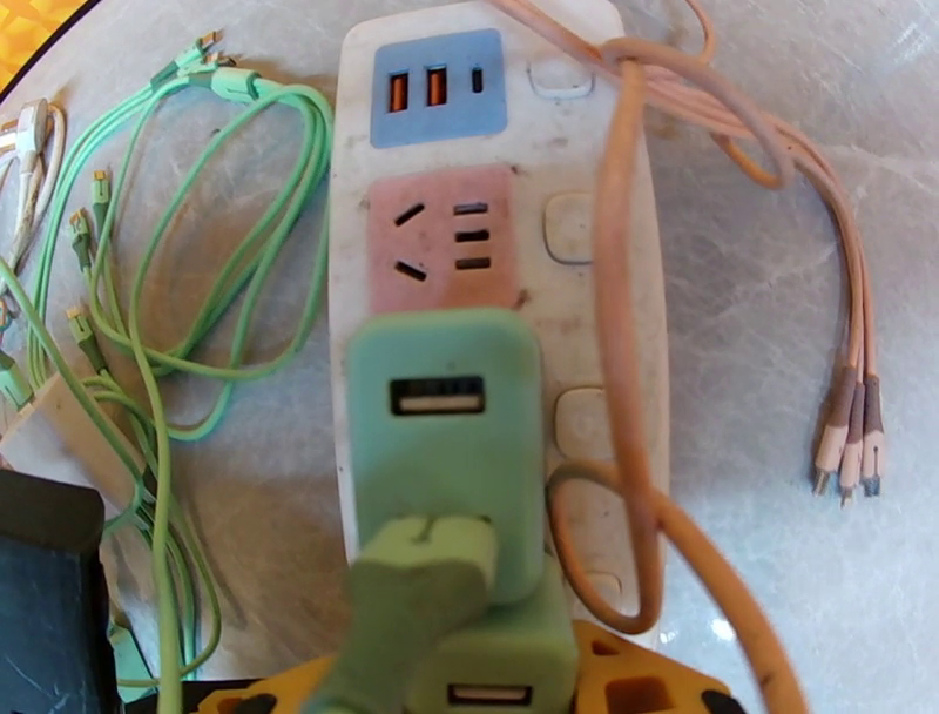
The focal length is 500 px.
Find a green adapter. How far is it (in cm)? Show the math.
Position in the image: (445, 385)
Endpoints: (351, 462), (542, 454)
Span in pixels = sqrt((542 - 351)**2 + (462 - 454)**2) = 191 px
True span ~ 2.6 cm
Distance from the camera = focal length * true span / span in pixels = 500 * 2.6 / 191 = 6.8 cm
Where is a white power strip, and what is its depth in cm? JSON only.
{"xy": [471, 132], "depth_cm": 9.4}
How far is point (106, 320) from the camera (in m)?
0.16
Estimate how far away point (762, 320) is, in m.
0.13
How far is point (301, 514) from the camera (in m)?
0.15
